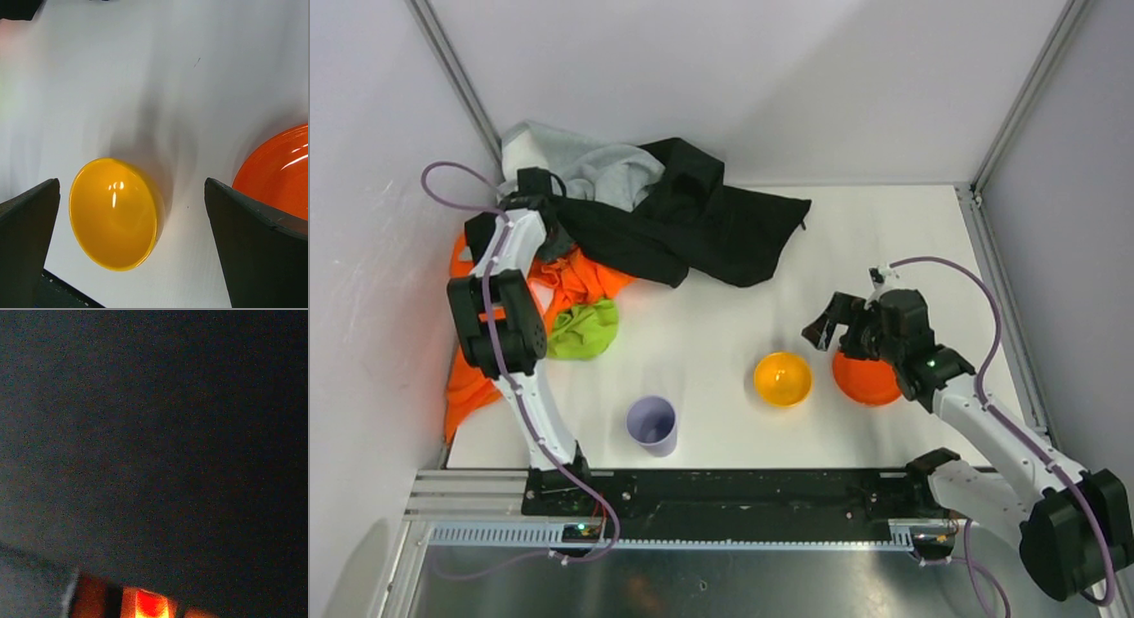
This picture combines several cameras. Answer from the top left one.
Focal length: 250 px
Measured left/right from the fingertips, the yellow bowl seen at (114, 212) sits 2.0 centimetres to the left.
